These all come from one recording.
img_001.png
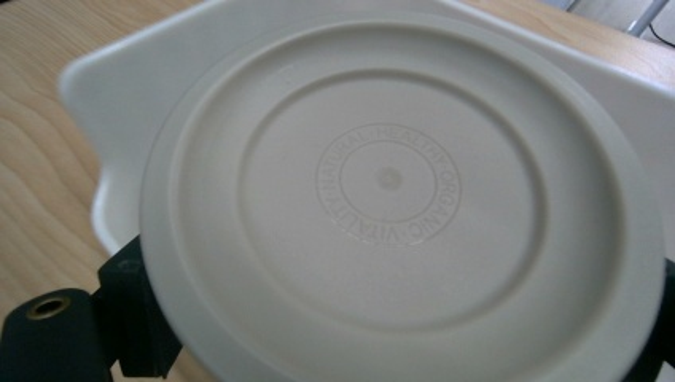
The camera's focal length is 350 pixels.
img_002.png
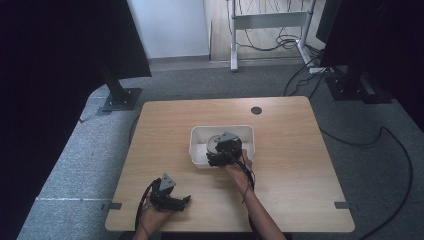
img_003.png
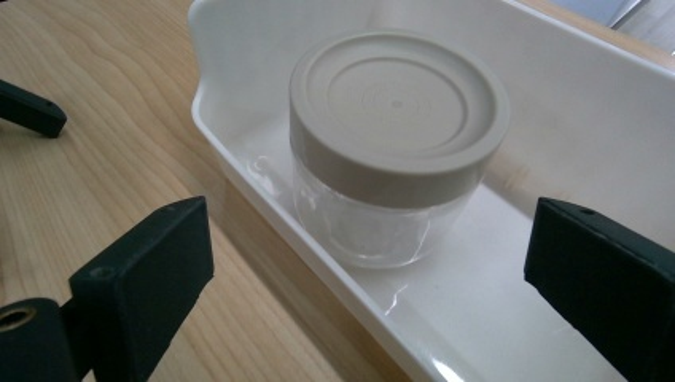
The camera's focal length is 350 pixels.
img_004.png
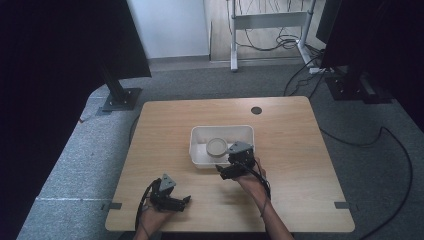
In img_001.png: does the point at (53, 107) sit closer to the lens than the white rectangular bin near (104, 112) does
No

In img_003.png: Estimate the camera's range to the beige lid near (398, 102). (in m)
I'd say 0.129m.

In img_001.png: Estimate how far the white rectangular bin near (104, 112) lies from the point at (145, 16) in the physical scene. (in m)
Around 0.218m, point to point.

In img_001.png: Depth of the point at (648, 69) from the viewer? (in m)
Maybe 0.270m.

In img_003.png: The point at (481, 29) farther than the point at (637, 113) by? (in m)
The gap is 0.034m.

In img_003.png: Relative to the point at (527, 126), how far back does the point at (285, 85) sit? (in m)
I'd say 0.030m.

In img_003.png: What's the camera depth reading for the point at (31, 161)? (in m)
I'd estimate 0.210m.

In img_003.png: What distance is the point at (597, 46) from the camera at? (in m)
Close to 0.150m.

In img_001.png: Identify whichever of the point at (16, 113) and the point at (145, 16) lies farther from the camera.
The point at (145, 16) sits farther back.

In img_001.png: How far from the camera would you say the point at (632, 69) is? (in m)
The depth is 0.269m.

